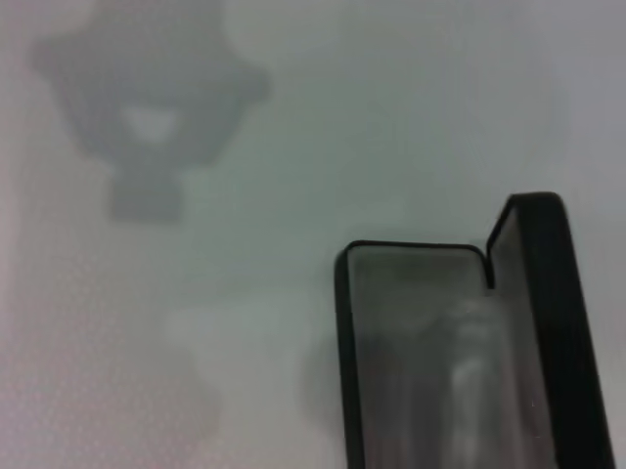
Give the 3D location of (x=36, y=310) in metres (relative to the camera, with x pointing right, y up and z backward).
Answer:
(-0.095, -0.025, -0.202)

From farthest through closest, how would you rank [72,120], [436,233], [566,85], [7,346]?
[566,85] → [436,233] → [72,120] → [7,346]

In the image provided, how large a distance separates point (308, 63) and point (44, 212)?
131mm

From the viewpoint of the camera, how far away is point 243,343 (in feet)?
0.726

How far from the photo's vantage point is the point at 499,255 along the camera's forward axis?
0.744 ft

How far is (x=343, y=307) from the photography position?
0.234 meters

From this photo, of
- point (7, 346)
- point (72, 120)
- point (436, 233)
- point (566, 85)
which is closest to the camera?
point (7, 346)

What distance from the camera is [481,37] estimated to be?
31.8 centimetres

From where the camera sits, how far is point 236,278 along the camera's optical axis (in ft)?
0.748

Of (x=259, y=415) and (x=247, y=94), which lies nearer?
(x=259, y=415)

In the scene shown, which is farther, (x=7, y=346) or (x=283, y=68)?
(x=283, y=68)

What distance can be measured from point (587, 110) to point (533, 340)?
0.189 meters

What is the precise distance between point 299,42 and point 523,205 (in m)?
0.137

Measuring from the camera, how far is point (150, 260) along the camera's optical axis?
21.9 centimetres

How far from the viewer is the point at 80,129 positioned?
0.743 feet

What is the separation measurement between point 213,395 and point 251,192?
81 mm

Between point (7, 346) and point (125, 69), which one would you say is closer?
point (7, 346)

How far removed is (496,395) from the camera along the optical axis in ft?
0.799

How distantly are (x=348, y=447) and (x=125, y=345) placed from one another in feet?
0.292

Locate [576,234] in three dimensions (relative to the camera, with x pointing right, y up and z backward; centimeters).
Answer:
(12.6, 0.1, -29.2)

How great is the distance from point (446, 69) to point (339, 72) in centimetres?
6.0

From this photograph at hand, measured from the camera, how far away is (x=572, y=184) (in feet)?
0.994

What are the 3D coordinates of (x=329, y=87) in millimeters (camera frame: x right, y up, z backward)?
(5, 68, -272)
